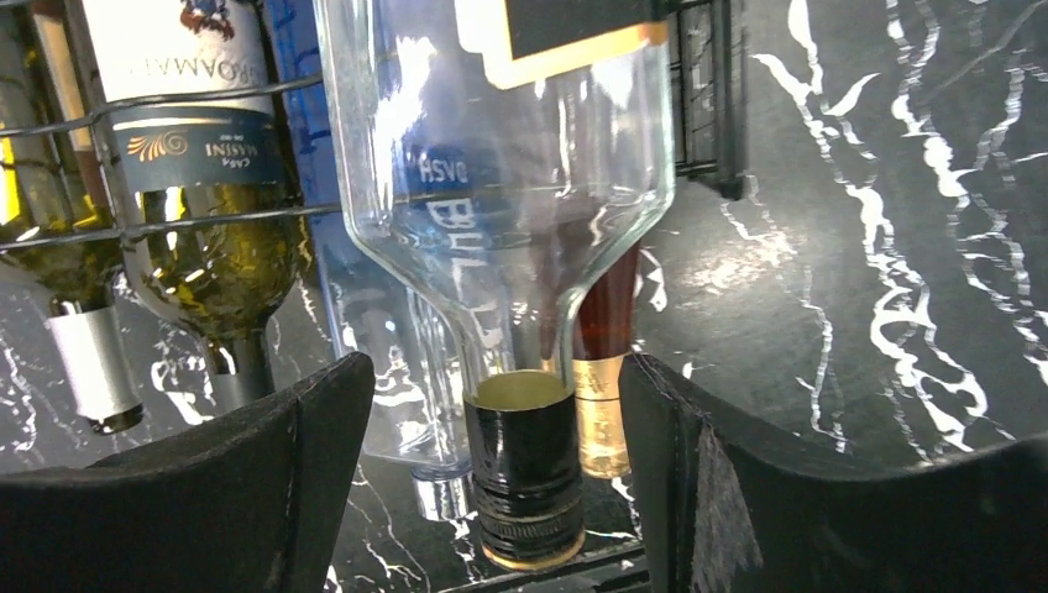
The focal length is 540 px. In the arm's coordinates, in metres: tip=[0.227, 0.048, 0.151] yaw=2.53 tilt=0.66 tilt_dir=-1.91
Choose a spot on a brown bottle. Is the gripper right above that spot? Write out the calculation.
Brown bottle: pixel (602, 326)
Going straight down, the gripper lands at: (496, 365)
Error right in the picture ≈ 0.024 m
Error up in the picture ≈ -0.012 m (measured in the arm's xy plane; from this camera angle, the point appears above the landing spot)
Picture right, in the arm's axes = (cos(yaw), sin(yaw)) = (cos(2.53), sin(2.53)) = (-0.819, 0.574)
Picture up, in the arm's axes = (-sin(yaw), cos(yaw)) = (-0.574, -0.819)
Move = error right × picture right + error up × picture up = 0.024 × (-0.819, 0.574) + (-0.012) × (-0.574, -0.819) = (-0.013, 0.024) m
Target = tip + move = (0.227, 0.048) + (-0.013, 0.024) = (0.214, 0.072) m
Distance to move = √((-0.013)² + 0.024²) = 0.027 m
Lined up (within 0.02 m)? 0.027 ≥ 0.02, so no
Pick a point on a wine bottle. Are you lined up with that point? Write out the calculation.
Wine bottle: pixel (52, 188)
Going straight down, the gripper lands at: (496, 365)
Error right in the picture ≈ -0.233 m
Error up in the picture ≈ 0.045 m
Picture right, in the arm's axes = (cos(yaw), sin(yaw)) = (cos(2.53), sin(2.53)) = (-0.819, 0.574)
Picture up, in the arm's axes = (-sin(yaw), cos(yaw)) = (-0.574, -0.819)
Move = error right × picture right + error up × picture up = -0.233 × (-0.819, 0.574) + 0.045 × (-0.574, -0.819) = (0.165, -0.171) m
Target = tip + move = (0.227, 0.048) + (0.165, -0.171) = (0.392, -0.123) m
Distance to move = √(0.165² + (-0.171)²) = 0.238 m
Lined up (within 0.02 m)? 0.238 ≥ 0.02, so no
